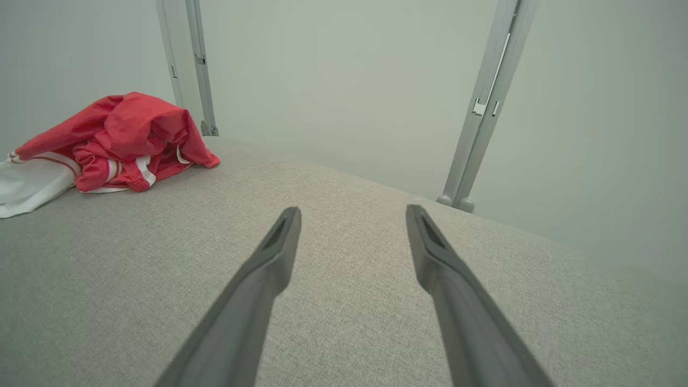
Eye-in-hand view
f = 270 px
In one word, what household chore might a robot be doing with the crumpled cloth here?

Laundry

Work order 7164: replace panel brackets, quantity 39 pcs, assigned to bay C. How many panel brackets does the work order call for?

39 pcs

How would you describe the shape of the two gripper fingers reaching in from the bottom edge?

They are long and narrow, tapering towards rounded tips.

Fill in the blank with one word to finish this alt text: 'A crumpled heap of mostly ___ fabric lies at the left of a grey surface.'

Red

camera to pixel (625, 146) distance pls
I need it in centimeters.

50.0 centimeters.

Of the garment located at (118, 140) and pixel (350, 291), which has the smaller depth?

Pixel (350, 291).

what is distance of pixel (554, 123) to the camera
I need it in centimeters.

54.4 centimeters.

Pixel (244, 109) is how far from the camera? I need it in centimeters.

93.3 centimeters.

